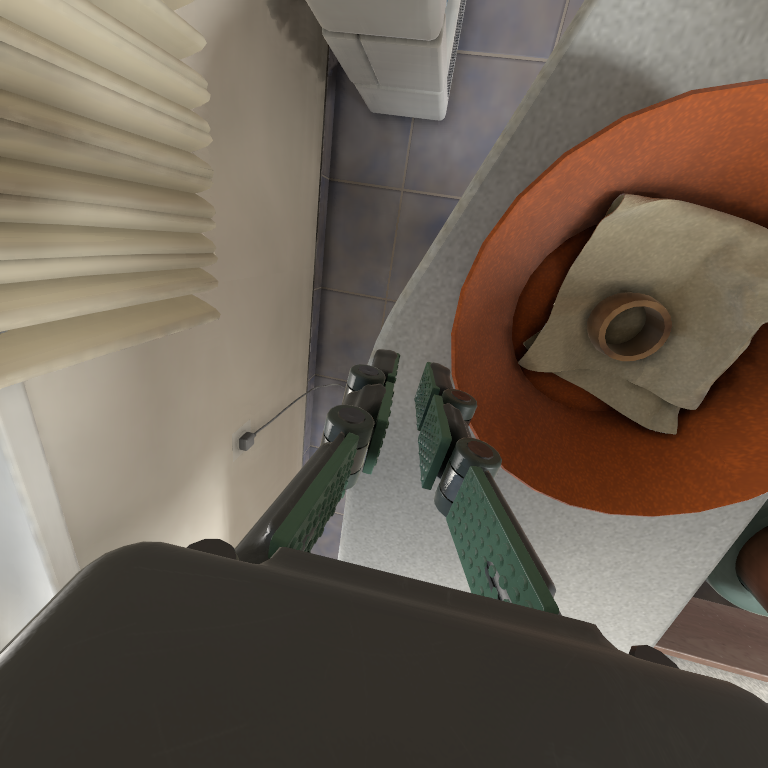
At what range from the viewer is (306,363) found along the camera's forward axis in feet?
4.002

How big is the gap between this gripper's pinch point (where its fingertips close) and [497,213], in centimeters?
17.3

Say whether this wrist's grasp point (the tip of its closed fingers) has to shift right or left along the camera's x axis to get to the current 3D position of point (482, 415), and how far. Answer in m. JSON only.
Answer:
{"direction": "right", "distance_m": 0.060}

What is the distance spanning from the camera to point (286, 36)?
2.298 ft

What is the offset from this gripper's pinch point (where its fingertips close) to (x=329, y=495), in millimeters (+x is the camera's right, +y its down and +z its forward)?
(-26, 25, -80)

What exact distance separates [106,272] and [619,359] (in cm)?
46.5

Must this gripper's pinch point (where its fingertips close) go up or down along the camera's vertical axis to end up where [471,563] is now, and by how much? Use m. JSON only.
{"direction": "down", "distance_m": 0.046}

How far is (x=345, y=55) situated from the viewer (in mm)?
673

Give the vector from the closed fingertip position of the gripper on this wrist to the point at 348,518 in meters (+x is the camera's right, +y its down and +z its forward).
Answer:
(-0.053, 0.152, 0.225)

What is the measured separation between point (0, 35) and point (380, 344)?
321mm

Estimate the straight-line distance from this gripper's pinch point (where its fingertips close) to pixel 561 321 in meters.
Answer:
0.160

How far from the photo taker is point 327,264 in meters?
1.160

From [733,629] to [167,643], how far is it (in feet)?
5.537

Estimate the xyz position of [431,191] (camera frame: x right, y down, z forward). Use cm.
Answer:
(14.3, -58.1, 102.4)

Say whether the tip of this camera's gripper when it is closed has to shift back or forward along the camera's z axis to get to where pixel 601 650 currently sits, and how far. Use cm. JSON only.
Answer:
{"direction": "back", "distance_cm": 12.3}

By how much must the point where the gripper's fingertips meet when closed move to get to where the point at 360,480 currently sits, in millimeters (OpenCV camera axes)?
(-37, 101, 201)

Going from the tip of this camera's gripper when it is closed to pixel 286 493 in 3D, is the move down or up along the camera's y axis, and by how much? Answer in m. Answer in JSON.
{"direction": "down", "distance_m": 0.023}

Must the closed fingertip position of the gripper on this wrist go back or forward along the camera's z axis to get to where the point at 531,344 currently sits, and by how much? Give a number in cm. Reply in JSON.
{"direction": "forward", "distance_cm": 10.8}

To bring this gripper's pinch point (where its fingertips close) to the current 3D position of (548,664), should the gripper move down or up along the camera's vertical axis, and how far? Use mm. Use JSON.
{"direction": "down", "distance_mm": 29}

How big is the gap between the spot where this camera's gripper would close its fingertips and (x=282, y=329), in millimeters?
868
